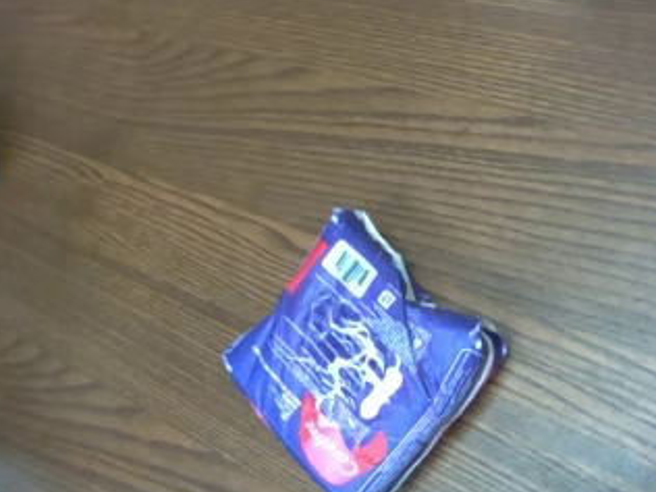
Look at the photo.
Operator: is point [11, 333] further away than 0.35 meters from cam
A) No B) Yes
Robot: B
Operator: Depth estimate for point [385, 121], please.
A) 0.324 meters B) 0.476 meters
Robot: B
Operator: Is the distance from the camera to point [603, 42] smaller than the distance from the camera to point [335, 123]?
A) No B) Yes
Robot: B
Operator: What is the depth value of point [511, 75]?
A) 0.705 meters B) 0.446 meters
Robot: B
